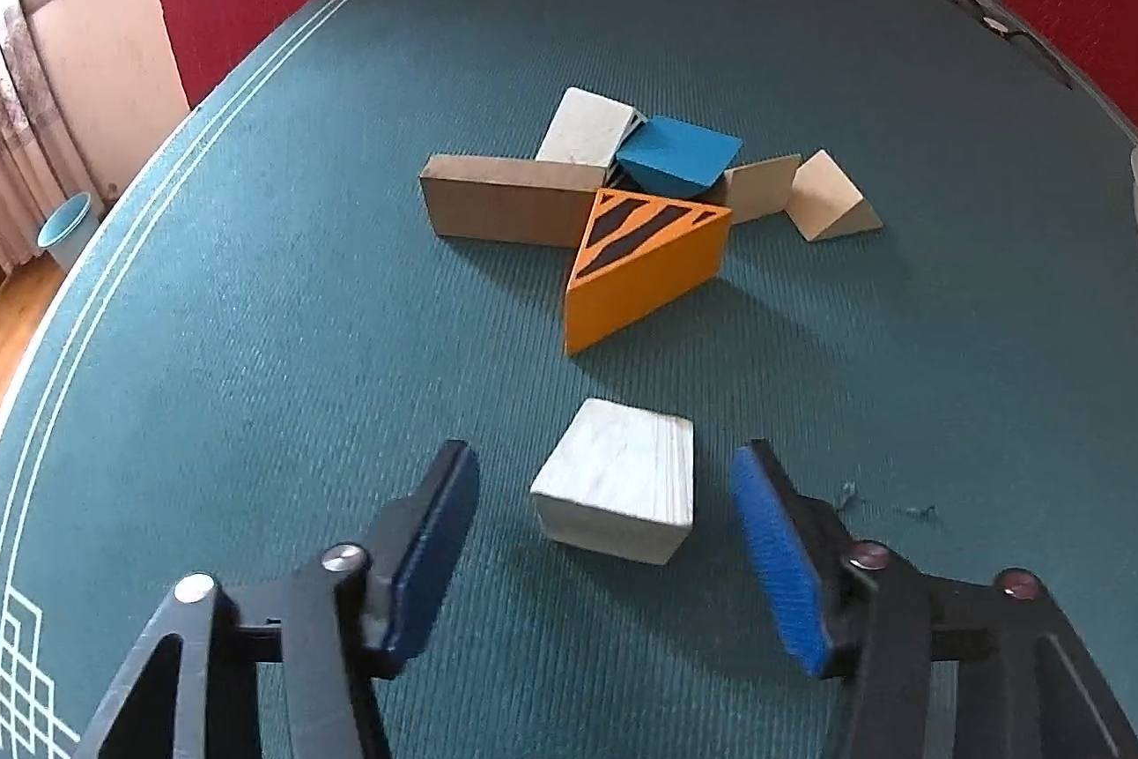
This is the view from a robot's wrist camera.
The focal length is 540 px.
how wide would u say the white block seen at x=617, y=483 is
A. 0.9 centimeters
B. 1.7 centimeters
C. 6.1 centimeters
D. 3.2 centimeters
D
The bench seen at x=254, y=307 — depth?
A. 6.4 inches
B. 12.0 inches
A
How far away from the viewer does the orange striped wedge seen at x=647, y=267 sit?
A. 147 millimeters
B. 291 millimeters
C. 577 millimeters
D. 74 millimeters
A
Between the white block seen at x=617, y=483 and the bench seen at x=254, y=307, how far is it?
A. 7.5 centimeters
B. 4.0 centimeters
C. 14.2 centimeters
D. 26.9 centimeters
C
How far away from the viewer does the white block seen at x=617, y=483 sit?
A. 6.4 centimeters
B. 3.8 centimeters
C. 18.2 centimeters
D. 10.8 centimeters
D
